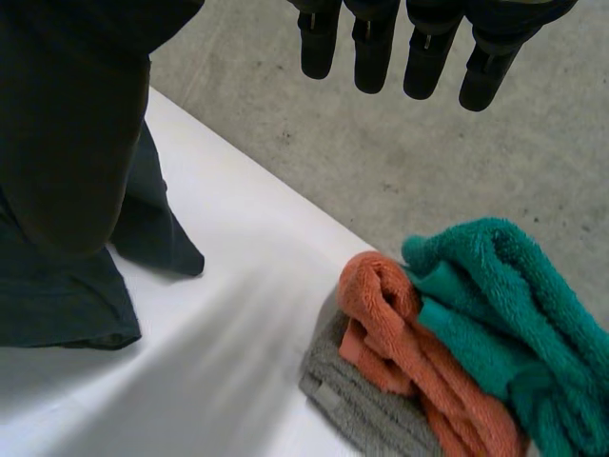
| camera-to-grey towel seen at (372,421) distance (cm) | 27.9 |
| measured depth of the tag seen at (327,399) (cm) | 28.3 |
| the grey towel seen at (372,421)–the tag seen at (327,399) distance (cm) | 3.7 |
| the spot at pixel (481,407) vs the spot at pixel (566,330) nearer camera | spot at pixel (566,330) |
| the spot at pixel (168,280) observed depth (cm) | 32.2 |
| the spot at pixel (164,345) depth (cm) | 26.7 |
